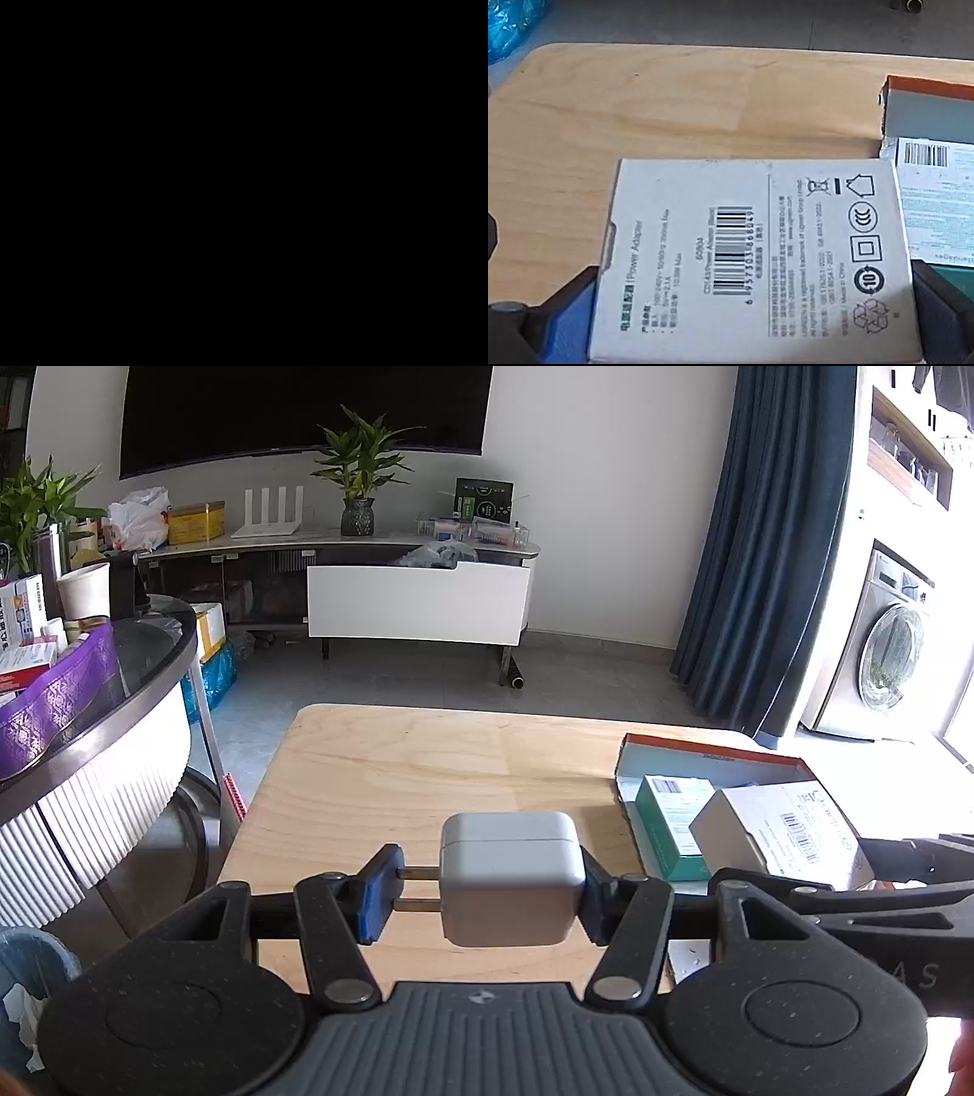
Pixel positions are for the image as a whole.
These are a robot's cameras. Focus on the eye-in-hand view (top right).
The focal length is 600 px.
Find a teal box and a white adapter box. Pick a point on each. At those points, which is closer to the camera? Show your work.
Teal box: at (956, 211), depth ≈ 30.4 cm
White adapter box: at (758, 267), depth ≈ 11.9 cm
Compare the depths: 11.9 < 30.4
Closer to the camera: white adapter box
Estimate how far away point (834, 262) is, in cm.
11.9
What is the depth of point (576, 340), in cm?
10.5
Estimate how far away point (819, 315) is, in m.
0.112
